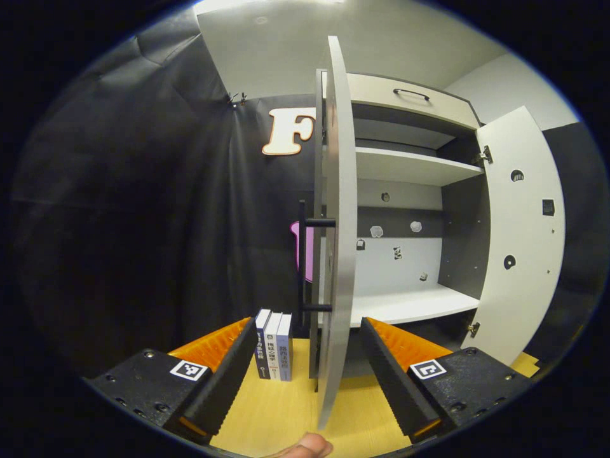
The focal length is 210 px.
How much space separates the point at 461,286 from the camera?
449mm

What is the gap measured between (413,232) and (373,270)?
0.674 feet

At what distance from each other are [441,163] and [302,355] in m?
0.812

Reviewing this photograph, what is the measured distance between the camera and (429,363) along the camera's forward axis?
0.061 m

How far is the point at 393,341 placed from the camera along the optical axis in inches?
3.92

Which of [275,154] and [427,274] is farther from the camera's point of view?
[275,154]

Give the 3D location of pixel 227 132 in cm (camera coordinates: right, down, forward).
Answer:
(-37.1, -52.1, 81.7)

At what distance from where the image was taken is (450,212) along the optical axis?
1.741 feet

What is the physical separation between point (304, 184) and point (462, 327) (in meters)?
0.863

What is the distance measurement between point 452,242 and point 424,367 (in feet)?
2.036

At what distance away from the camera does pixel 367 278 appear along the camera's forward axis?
0.655 meters

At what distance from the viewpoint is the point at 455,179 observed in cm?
47.3

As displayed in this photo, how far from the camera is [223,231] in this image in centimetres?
82.5

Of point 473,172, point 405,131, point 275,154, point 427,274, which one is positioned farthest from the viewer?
point 275,154

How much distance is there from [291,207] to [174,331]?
697mm

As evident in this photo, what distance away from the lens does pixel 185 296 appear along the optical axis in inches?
23.55

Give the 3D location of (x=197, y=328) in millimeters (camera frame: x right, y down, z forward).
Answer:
(-423, 439, 624)

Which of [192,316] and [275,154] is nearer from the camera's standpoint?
[192,316]

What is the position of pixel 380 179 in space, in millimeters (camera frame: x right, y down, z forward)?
(244, -182, 611)

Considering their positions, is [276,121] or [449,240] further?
[276,121]

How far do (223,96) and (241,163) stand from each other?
18.81 inches

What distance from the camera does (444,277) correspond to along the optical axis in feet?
1.813

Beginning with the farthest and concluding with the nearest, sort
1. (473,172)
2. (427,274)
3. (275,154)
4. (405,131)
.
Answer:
(275,154) > (427,274) > (405,131) > (473,172)
